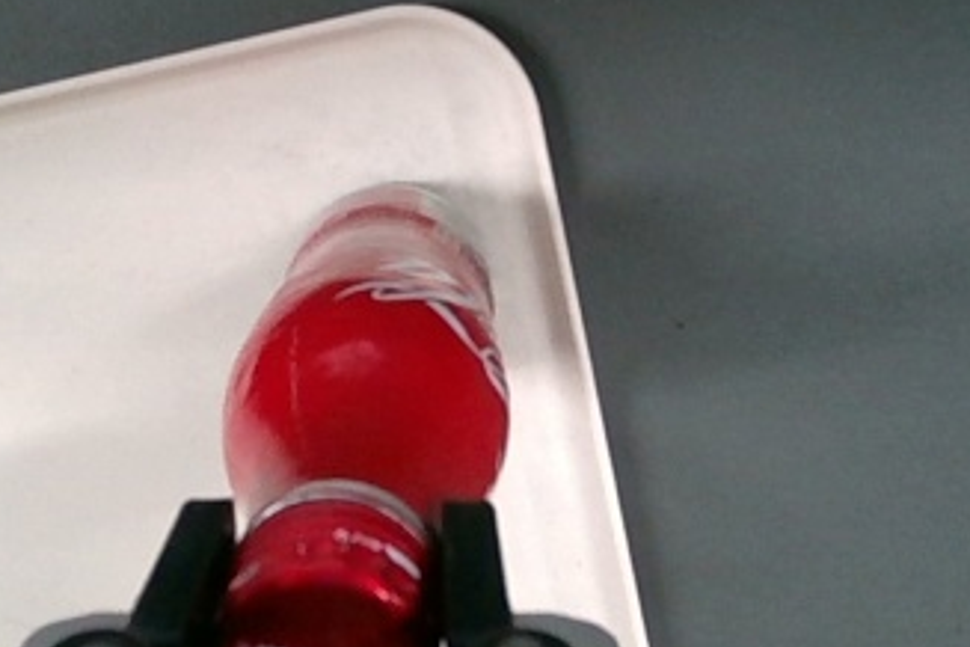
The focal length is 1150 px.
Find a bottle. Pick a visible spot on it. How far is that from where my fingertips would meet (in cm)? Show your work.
Where the fingertips would meet: at (321, 566), depth: about 15.5 cm
Bottle: at (363, 416), depth: about 17.7 cm
Ahead = object depth - fingertip depth = 17.7 - 15.5 = 2.2 cm
Right of the fingertips: about 0.5 cm
Down from the fingertips: about -1.6 cm
Total distance = sqrt(ahead^2 + right^2 + down^2) = sqrt(2.2^2 + 0.5^2 + (-1.6)^2) = 2.8 cm
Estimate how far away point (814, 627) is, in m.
0.32
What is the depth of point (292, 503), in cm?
14.1
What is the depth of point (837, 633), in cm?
31.8
